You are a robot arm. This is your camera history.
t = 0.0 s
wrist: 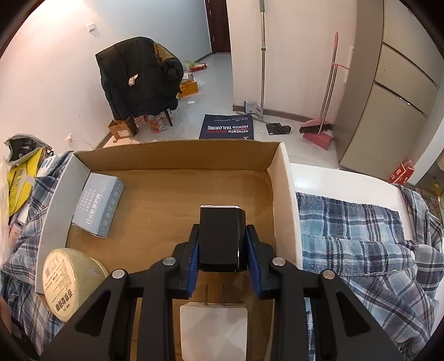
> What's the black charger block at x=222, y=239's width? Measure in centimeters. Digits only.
3.0
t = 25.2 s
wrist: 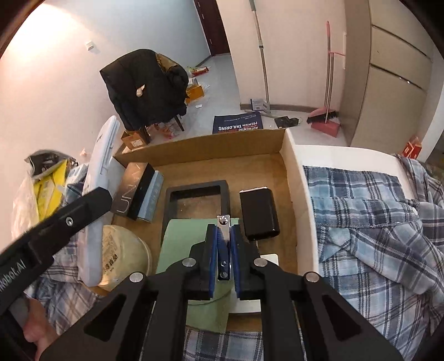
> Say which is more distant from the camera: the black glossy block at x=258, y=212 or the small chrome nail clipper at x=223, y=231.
black glossy block
